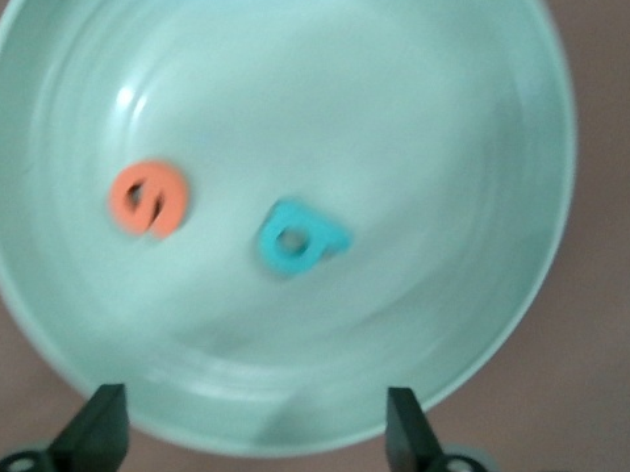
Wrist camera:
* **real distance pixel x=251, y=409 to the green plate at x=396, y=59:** 141 mm
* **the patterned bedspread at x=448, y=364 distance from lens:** Not visible
